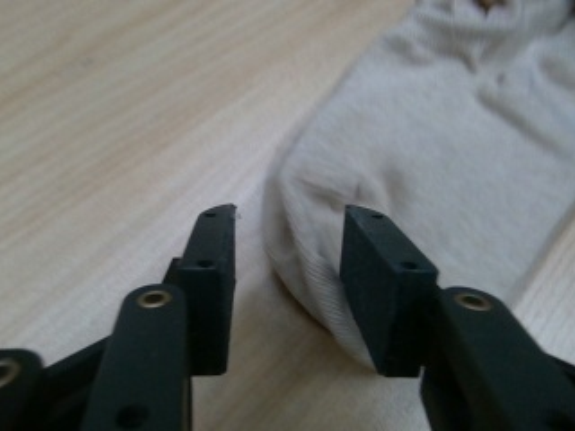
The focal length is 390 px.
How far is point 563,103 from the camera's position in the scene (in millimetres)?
146

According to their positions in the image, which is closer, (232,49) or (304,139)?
(304,139)

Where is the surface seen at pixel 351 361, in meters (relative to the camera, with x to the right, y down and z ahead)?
(0.018, 0.042, 0.114)

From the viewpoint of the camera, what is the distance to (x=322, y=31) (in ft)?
0.58

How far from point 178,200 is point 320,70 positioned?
82mm

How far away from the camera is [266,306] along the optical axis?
119 mm

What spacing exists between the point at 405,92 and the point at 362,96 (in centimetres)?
1.6

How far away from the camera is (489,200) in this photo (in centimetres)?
11.9

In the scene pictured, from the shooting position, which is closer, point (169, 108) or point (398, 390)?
point (398, 390)

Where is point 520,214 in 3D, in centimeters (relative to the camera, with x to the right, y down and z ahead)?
(6.6, 0.0, 11.7)

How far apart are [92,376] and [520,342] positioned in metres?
0.07

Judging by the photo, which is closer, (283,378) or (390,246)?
(390,246)

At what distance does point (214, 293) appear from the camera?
0.243 ft

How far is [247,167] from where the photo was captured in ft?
0.46

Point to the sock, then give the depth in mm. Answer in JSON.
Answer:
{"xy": [446, 135], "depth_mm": 134}

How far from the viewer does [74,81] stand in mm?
158

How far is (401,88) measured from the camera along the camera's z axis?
0.481 feet

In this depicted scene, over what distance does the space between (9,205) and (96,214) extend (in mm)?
32
